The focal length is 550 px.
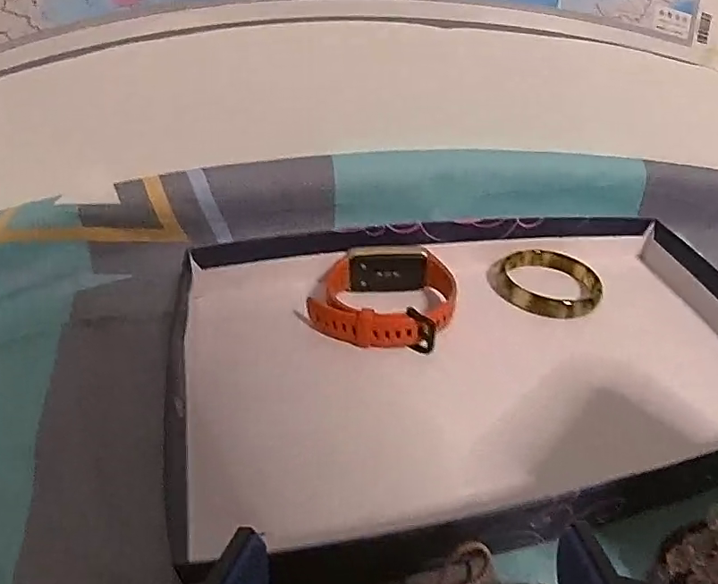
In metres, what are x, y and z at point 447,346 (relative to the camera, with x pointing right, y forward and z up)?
(0.043, 0.262, -0.026)

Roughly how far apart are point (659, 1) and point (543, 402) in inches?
13.73

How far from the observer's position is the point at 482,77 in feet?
1.20

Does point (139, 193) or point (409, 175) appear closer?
point (139, 193)

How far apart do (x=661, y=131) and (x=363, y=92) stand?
257mm

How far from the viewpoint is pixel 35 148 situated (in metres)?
0.32

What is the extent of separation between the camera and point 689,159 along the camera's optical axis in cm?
42.7

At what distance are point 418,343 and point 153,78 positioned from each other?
238 mm

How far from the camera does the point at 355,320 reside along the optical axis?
25.5cm

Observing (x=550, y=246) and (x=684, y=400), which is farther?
(x=550, y=246)

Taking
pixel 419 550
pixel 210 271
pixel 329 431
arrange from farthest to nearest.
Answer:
pixel 210 271, pixel 329 431, pixel 419 550

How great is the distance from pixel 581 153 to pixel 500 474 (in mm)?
306

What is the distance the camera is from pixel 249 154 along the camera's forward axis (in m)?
0.36

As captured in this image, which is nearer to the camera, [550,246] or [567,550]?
[567,550]

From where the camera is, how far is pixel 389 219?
38.1cm

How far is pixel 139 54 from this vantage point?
309 millimetres

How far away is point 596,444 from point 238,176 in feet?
0.88

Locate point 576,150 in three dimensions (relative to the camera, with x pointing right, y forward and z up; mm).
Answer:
(168, 406, 118)

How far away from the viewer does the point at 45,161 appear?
0.32 m

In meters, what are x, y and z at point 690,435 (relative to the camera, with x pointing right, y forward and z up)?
(0.152, 0.213, -0.061)

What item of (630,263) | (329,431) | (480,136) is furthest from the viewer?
(480,136)

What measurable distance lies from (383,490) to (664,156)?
1.307 feet

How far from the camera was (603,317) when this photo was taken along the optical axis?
287 mm
